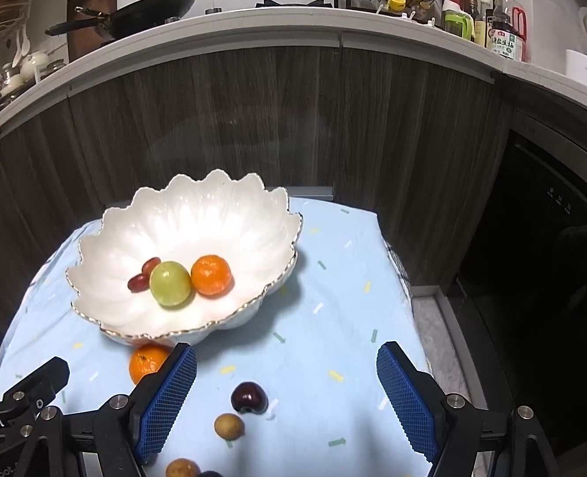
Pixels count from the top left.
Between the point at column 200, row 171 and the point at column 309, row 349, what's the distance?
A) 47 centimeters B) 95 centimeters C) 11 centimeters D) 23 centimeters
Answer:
A) 47 centimeters
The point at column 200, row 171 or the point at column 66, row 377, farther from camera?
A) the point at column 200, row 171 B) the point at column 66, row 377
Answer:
A) the point at column 200, row 171
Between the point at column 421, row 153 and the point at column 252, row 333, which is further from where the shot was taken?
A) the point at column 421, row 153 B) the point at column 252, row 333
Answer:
A) the point at column 421, row 153
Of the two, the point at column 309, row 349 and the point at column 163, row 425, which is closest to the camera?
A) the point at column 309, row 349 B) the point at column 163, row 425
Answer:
B) the point at column 163, row 425
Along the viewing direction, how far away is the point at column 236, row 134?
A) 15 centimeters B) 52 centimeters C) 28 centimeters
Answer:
B) 52 centimeters
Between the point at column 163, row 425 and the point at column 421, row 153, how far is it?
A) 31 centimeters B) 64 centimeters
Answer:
B) 64 centimeters
